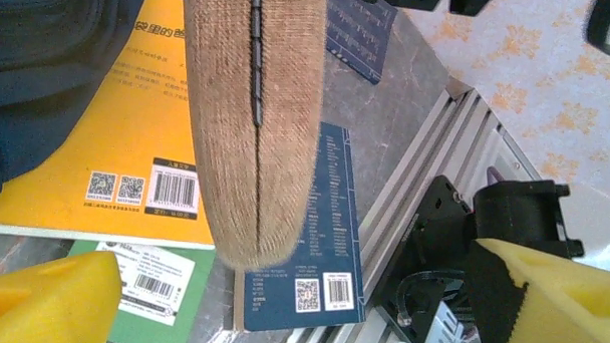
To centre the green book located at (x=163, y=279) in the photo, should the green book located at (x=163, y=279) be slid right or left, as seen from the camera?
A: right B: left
A: right

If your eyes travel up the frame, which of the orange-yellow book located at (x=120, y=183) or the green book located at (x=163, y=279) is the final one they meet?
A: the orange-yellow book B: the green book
A: the orange-yellow book

